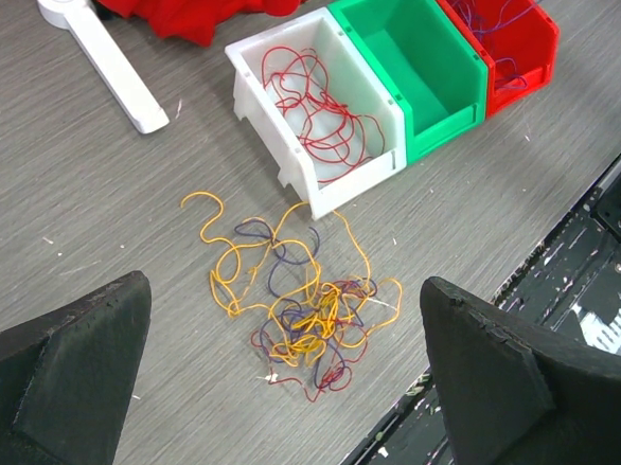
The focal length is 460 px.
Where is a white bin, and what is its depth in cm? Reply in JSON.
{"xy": [315, 33], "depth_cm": 48.2}
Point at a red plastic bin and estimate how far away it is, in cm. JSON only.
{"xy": [517, 47], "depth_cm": 56.2}
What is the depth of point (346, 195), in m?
0.46
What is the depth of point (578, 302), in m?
0.51
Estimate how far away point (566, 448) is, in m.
0.07
